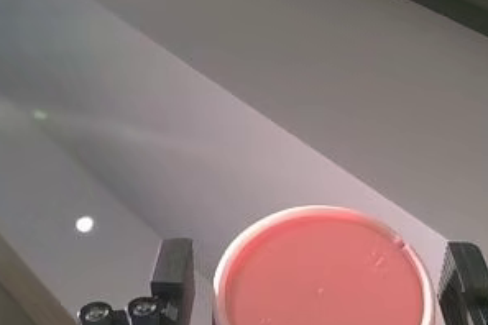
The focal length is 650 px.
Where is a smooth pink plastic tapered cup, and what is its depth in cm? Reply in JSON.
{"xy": [324, 304], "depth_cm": 15.8}
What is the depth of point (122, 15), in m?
1.00
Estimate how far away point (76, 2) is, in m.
1.07
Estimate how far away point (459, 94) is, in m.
0.87
